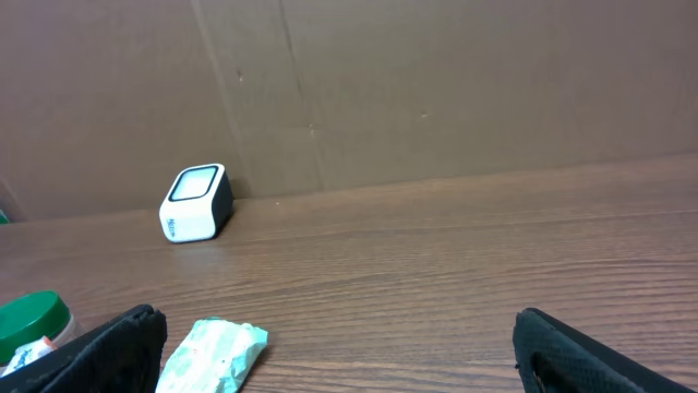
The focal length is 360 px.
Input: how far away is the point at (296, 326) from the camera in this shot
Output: ~35.8cm
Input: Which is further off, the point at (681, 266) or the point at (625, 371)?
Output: The point at (681, 266)
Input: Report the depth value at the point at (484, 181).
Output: ~57.6cm
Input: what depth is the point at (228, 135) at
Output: ~65.5cm
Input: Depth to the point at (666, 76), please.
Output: ~50.1cm
